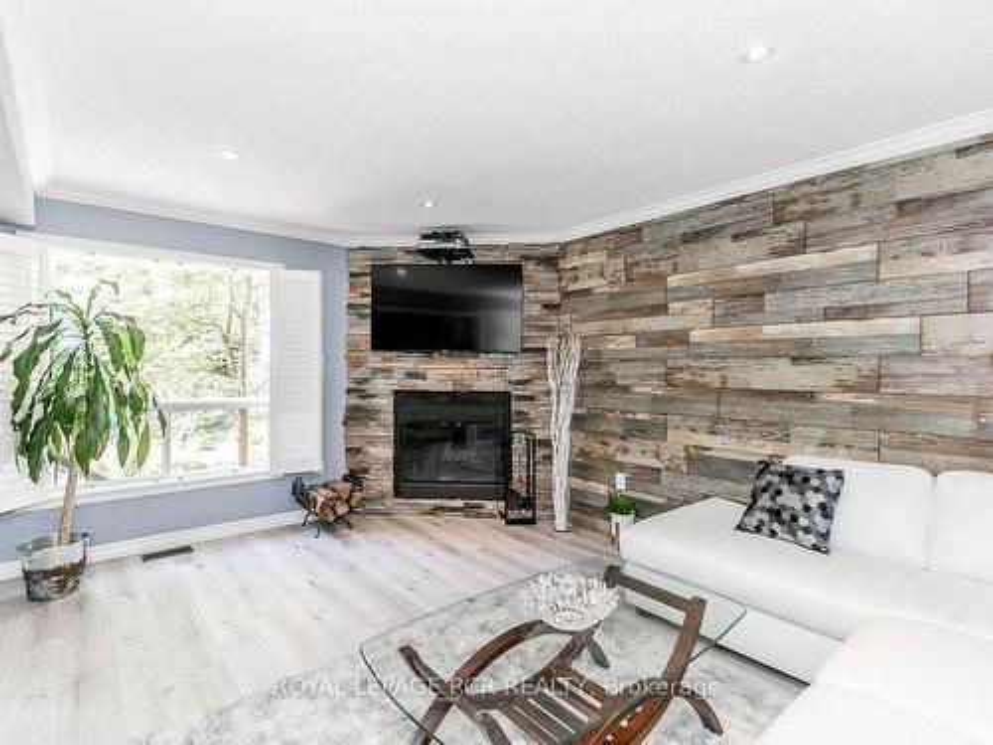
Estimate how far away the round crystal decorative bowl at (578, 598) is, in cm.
197.3
